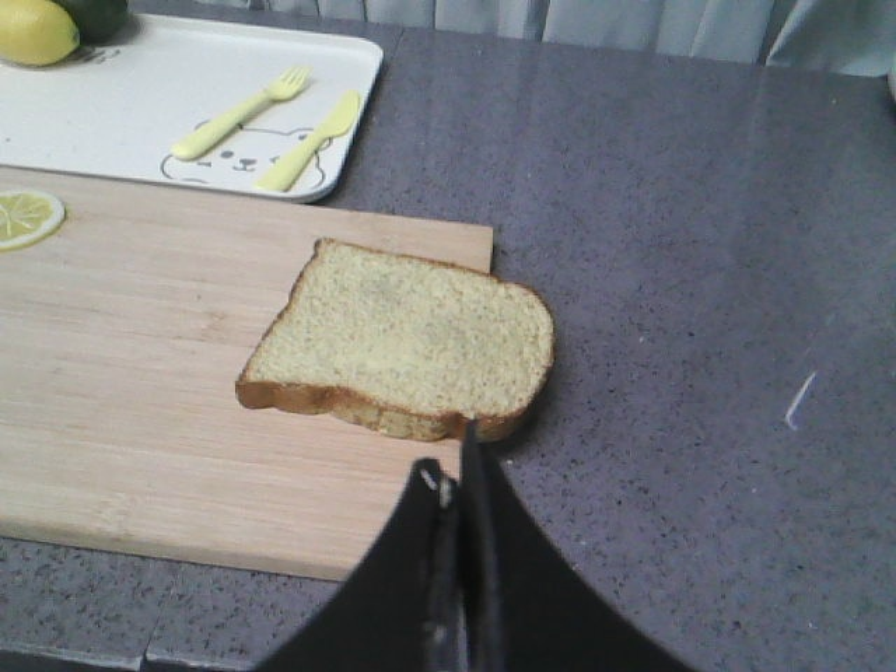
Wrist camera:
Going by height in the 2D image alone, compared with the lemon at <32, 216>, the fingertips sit lower.
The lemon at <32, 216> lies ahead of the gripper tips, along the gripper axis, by 311 mm.
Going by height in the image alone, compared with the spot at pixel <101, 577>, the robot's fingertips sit higher.
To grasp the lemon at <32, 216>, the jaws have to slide left.
